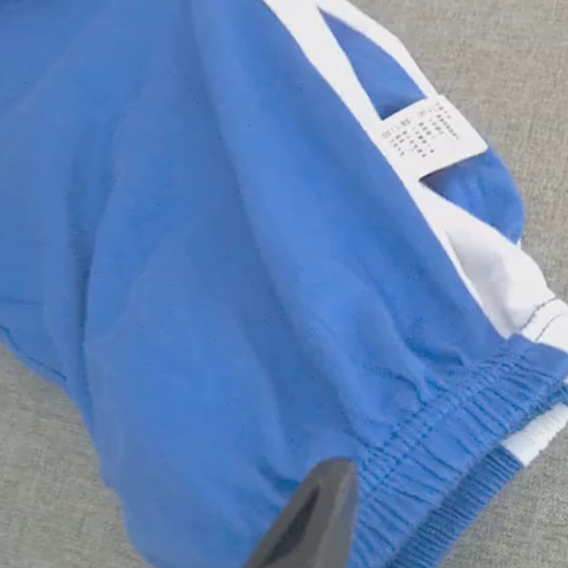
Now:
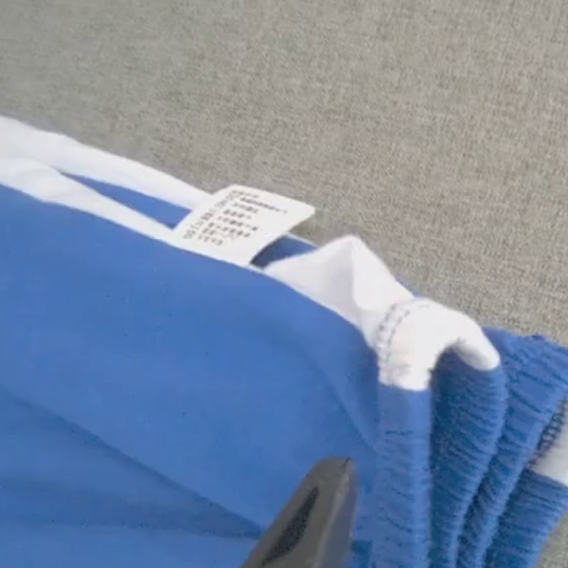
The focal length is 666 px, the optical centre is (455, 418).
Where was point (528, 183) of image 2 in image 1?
[564, 277]
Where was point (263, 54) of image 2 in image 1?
hidden
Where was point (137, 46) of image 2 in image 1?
hidden
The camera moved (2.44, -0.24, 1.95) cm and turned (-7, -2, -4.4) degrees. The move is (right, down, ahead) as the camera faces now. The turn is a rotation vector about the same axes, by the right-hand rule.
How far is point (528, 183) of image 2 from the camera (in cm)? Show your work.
Same point in image 1: (564, 277)
Lens distortion: small
With the camera's turn undone = (564, 277) rotated by (7, 2, 4.4) degrees = (606, 198)
Disparity in x = 606 − 528 = 78 px
Pixels from centre = 606 − 455 = 151 px
Depth = (focal length × move right − pixels from centre × move ahead) ÷ disparity = (666 × 2.44 − 151 × 1.95) ÷ 78 = (1625.04 − 294.45) ÷ 78 = 1330.59 ÷ 78 = 17.1 cm
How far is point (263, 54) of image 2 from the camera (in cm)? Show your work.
Same point in image 1: hidden, so can't triangulate
Estimated depth ≈ 19.0 cm
